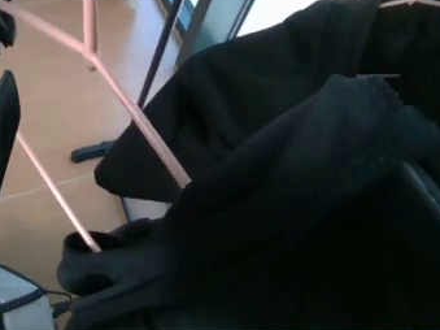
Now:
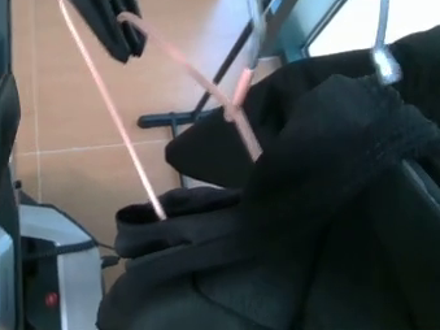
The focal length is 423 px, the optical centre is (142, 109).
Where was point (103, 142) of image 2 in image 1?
[37, 184]
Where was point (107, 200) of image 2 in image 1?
[49, 245]
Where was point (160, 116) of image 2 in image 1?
[92, 148]
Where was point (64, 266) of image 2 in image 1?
[12, 324]
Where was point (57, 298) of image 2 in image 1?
out of view
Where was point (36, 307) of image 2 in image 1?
out of view
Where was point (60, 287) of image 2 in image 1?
out of view
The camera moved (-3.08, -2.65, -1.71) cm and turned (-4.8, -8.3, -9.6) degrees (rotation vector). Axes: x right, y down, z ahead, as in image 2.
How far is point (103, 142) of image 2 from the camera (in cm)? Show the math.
Match in image 1: (37, 184)
Lens distortion: small
Corrected for the turn = (37, 184) rotated by (4.8, 8.3, 9.6) degrees = (93, 134)
Parallax in x = 93 - 103 = -10 px
Pixels from centre = 93 - 142 = -49 px
Depth = (focal length · move right - pixels from centre · move ahead) / parallax = (423 · (-3.08) - (-49) · (-1.71)) / (-10) = (-1302.84 - 83.79) / (-10) = -1386.63 / (-10) = 138.7 cm
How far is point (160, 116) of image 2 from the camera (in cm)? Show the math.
Match in image 1: (92, 148)
Lens distortion: small
Corrected for the turn = (92, 148) rotated by (4.8, 8.3, 9.6) degrees = (151, 109)
Parallax in x = 151 - 160 = -9 px, too small to triangulate
Depth ≈ 142.3 cm
